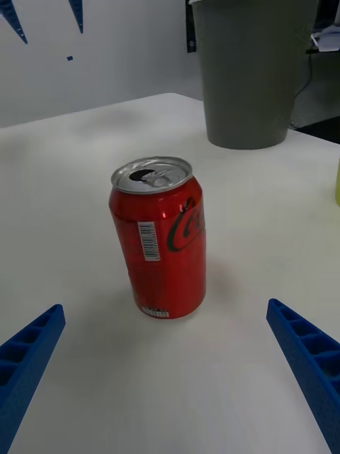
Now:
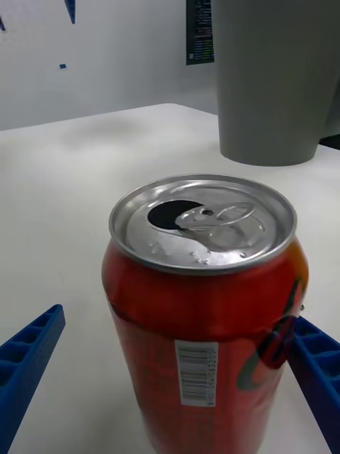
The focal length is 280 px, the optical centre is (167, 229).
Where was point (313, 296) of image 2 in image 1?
[252, 238]
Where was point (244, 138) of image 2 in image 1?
[223, 127]
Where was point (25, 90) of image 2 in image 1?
[35, 84]
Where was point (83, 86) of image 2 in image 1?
[89, 79]
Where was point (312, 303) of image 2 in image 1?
[249, 242]
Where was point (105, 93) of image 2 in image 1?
[110, 84]
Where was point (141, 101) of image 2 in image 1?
[144, 91]
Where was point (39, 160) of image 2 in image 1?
[56, 150]
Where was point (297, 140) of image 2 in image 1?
[265, 127]
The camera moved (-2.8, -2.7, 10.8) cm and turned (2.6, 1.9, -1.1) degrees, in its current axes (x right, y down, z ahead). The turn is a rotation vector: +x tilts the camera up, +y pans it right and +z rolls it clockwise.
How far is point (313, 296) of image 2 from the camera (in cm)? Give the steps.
Same point in image 1: (252, 238)
Lens distortion: small
Corrected for the turn = (252, 238) rotated by (-2.6, -1.9, 1.1) degrees = (242, 252)
Shift in x = 242 - 313 = -71 px
Pixels from centre = 242 - 167 = 75 px
Depth = (focal length * move right - pixels from centre * move ahead) / shift = (280 * (-2.8) - 75 * 10.8) / (-71) = (-784 - 810) / (-71) = -1594 / (-71) = 22.5 cm
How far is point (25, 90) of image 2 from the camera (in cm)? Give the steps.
Same point in image 1: (35, 84)
Lens distortion: small
Corrected for the turn = (35, 84) rotated by (-2.6, -1.9, 1.1) degrees = (29, 95)
Shift in y = 95 - 90 = 5 px, too small to triangulate
Depth ≈ 123.3 cm
